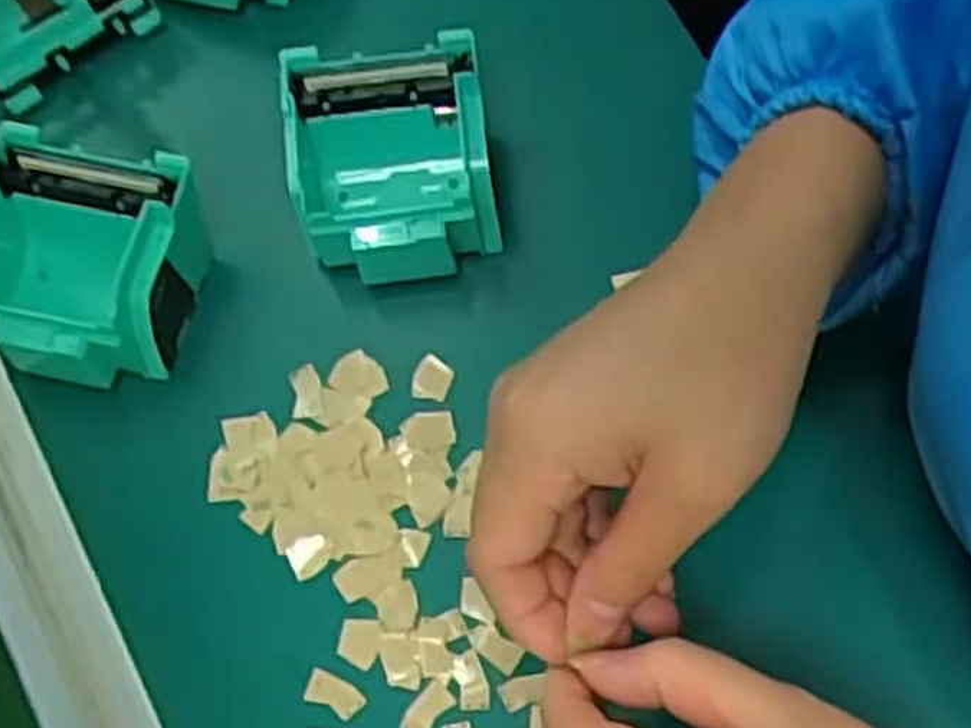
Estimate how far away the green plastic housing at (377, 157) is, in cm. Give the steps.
Opposite edges: (372, 55), (405, 283)
True size ~ 8.5 cm
Size in pixels = sqrt((405 - 372)**2 + (283 - 55)**2) = 230 px
Focal length ~ 1100 px
Depth = focal length * true size / size in pixels = 1100 * 8.5 / 230 = 40.7 cm
